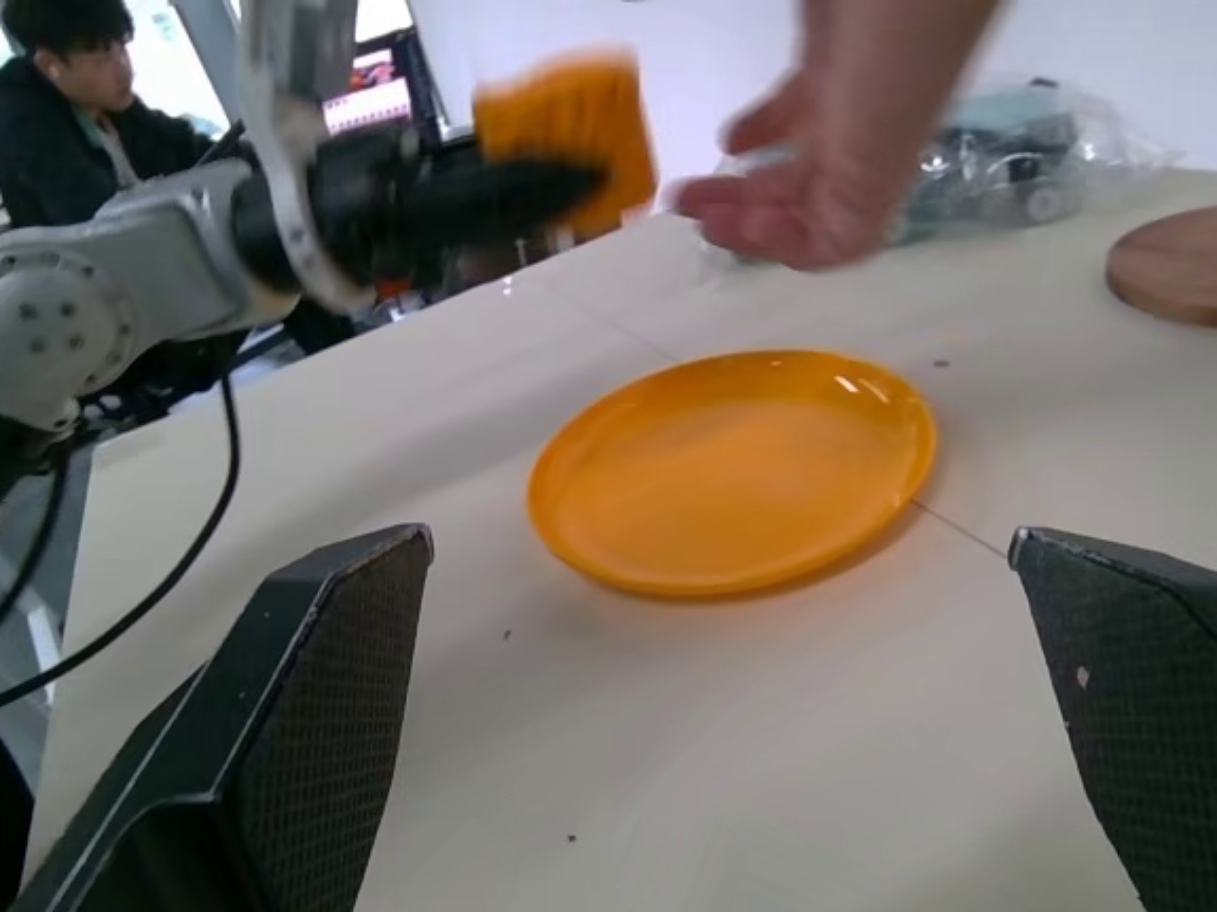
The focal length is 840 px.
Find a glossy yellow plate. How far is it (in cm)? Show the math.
Pixel: (731, 475)
Edge pixels: (534, 518), (934, 429)
Size in pixels = √((934 - 534)² + (518 - 429)²) = 410 px
Physical size ≈ 18.9 cm
Distance from the camera = focal length · physical size / size in pixels = 840 · 18.9 / 410 = 38.7 cm
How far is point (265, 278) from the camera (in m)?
0.32
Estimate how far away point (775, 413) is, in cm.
44.6
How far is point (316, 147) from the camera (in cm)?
29.6
